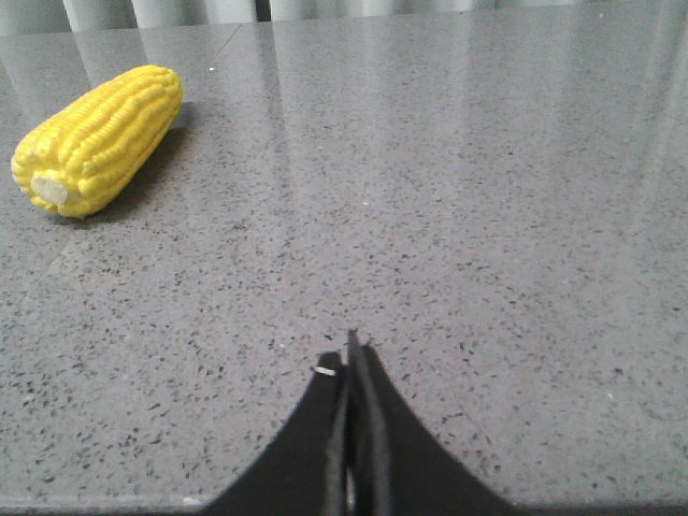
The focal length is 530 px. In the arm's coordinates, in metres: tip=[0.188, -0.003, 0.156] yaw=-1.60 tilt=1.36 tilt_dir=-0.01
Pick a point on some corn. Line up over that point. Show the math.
Corn: pixel (77, 160)
Spot straight below the gripper: below the picture
Error right in the picture ~ -0.133 m
Error up in the picture ~ 0.158 m
Picture right, in the arm's axes = (cos(yaw), sin(yaw)) = (cos(-1.60), sin(-1.60)) = (-0.029, -1.000)
Picture up, in the arm's axes = (-sin(yaw), cos(yaw)) = (1.000, -0.029)
Move = error right * picture right + error up * picture up = -0.133 * (-0.029, -1.000) + 0.158 * (1.000, -0.029) = (0.162, 0.128) m
Target = tip + move = (0.188, -0.003) + (0.162, 0.128) = (0.350, 0.125) m
Distance to move = sqrt(0.162**2 + 0.128**2) = 0.206 m
Lined up already (within 0.02 m)? 0.206 >= 0.02, so no
